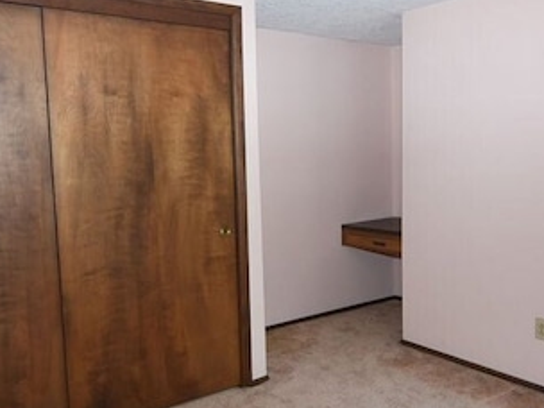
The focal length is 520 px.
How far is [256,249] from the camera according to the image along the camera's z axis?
9.89ft

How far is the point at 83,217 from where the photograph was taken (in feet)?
8.09

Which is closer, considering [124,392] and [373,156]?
[124,392]

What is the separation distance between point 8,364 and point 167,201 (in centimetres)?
102

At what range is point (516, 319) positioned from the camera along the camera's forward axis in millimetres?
2882

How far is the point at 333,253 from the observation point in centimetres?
431

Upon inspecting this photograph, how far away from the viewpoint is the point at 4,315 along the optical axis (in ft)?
7.64

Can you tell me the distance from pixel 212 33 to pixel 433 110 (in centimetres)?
146

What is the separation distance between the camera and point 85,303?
8.20 feet

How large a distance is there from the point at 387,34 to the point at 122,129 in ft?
7.81

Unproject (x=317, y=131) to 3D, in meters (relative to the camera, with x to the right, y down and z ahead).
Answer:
(0.37, -0.58, 4.13)

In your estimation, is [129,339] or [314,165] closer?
[129,339]

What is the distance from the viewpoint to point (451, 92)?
123 inches

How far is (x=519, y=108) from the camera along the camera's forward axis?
278cm

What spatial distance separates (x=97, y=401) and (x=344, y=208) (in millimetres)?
2477

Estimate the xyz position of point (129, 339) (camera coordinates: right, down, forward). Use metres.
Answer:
(-0.71, 0.68, 2.64)

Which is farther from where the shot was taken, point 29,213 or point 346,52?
point 346,52

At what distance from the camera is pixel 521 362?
287 cm

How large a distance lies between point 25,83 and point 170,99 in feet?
2.15

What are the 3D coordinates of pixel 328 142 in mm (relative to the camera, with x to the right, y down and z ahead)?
(466, -502, 4200)

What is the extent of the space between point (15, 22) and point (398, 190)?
131 inches
